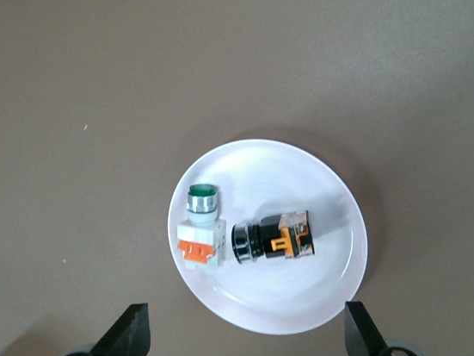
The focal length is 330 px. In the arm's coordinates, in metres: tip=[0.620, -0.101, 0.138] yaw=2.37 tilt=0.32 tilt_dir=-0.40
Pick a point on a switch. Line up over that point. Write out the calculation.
Switch: pixel (273, 236)
Spot straight below the gripper: (294, 230)
Error right in the picture ~ -0.018 m
Error up in the picture ~ -0.006 m
Picture right, in the arm's axes = (cos(yaw), sin(yaw)) = (cos(2.37), sin(2.37)) = (-0.717, 0.697)
Picture up, in the arm's axes = (-sin(yaw), cos(yaw)) = (-0.697, -0.717)
Move = error right * picture right + error up * picture up = -0.018 * (-0.717, 0.697) + (-0.006) * (-0.697, -0.717) = (0.017, -0.008) m
Target = tip + move = (0.620, -0.101) + (0.017, -0.008) = (0.637, -0.109) m
Length of the move = sqrt(0.017**2 + (-0.008)**2) = 0.019 m
Lined up to begin with (within 0.02 m)? 0.019 < 0.02, so yes
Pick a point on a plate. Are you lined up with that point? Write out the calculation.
Plate: pixel (274, 297)
Spot straight below the gripper: (294, 230)
Error right in the picture ~ -0.026 m
Error up in the picture ~ -0.085 m
Picture right, in the arm's axes = (cos(yaw), sin(yaw)) = (cos(2.37), sin(2.37)) = (-0.717, 0.697)
Picture up, in the arm's axes = (-sin(yaw), cos(yaw)) = (-0.697, -0.717)
Move = error right * picture right + error up * picture up = -0.026 * (-0.717, 0.697) + (-0.085) * (-0.697, -0.717) = (0.078, 0.043) m
Target = tip + move = (0.620, -0.101) + (0.078, 0.043) = (0.698, -0.058) m
Length of the move = sqrt(0.078**2 + 0.043**2) = 0.089 m
Lined up (within 0.02 m)? 0.089 >= 0.02, so no
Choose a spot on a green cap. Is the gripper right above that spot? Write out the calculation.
Green cap: pixel (202, 190)
Spot straight below the gripper: (294, 230)
Error right in the picture ~ -0.086 m
Error up in the picture ~ 0.025 m
Picture right, in the arm's axes = (cos(yaw), sin(yaw)) = (cos(2.37), sin(2.37)) = (-0.717, 0.697)
Picture up, in the arm's axes = (-sin(yaw), cos(yaw)) = (-0.697, -0.717)
Move = error right * picture right + error up * picture up = -0.086 * (-0.717, 0.697) + 0.025 * (-0.697, -0.717) = (0.044, -0.078) m
Target = tip + move = (0.620, -0.101) + (0.044, -0.078) = (0.664, -0.179) m
Length of the move = sqrt(0.044**2 + (-0.078)**2) = 0.090 m
Lined up (within 0.02 m)? 0.090 >= 0.02, so no
